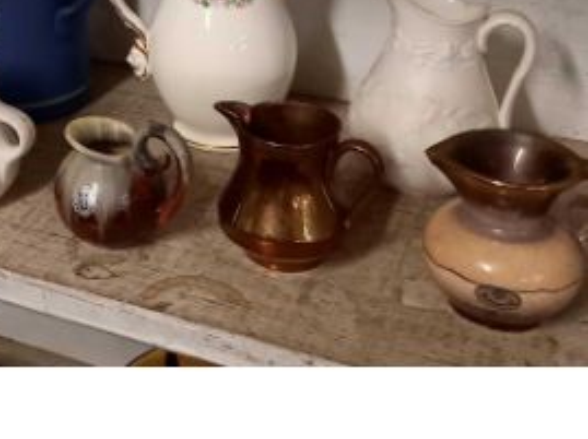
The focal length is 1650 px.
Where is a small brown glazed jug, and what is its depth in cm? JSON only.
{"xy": [287, 184], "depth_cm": 114.4}
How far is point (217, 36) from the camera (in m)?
1.261
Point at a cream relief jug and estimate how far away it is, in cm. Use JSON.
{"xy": [215, 20], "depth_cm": 126.2}
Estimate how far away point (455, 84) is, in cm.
121.9
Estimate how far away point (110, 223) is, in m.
1.164
